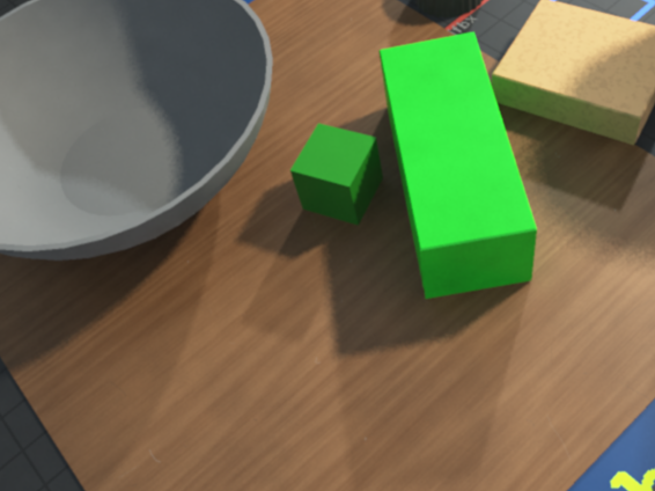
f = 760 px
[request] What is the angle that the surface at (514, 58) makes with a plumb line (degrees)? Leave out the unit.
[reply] 90
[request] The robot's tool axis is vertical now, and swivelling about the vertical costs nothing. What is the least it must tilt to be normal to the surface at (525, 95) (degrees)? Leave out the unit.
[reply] 90
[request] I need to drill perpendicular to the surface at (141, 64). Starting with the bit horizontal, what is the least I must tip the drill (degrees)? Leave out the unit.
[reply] 51
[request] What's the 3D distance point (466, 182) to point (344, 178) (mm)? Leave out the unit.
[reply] 61
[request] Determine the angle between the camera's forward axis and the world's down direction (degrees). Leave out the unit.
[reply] 35
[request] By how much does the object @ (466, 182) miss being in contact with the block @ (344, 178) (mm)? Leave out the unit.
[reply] 9
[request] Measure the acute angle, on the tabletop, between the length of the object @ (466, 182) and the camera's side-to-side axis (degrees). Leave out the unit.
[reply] 84
